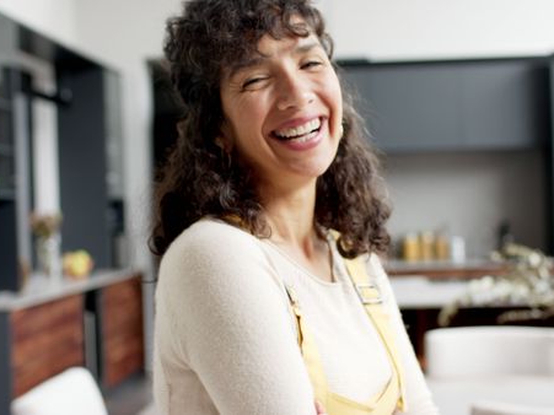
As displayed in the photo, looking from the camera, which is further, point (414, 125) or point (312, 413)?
point (414, 125)

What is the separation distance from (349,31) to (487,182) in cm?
158

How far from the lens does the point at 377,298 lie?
1.30 meters

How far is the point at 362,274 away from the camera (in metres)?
1.35

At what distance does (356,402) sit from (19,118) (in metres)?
5.13

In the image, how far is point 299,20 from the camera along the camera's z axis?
46.8 inches

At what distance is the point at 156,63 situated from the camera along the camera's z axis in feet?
21.9

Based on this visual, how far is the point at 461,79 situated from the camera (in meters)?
6.67

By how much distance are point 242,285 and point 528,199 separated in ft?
20.6

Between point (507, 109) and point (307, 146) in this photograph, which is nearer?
point (307, 146)

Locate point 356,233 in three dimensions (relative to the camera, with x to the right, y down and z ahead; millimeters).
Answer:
(125, 41, 1421)

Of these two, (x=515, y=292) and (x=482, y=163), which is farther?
(x=482, y=163)

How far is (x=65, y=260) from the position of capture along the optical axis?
19.2ft

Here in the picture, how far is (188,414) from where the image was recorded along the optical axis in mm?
1064

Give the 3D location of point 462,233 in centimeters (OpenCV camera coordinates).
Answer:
(143, 20, 700)

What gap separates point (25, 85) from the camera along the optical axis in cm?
586

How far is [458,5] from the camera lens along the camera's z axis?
6.92 m

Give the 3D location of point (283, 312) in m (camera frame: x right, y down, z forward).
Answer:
(0.01, 0.12, 1.05)

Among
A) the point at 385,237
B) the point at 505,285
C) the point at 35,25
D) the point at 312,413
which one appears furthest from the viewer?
the point at 35,25

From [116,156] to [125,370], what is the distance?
155cm

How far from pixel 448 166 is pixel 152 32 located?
2.52 m

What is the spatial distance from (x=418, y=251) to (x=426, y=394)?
5.50m

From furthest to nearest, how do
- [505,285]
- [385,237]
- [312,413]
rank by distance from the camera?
[505,285] → [385,237] → [312,413]
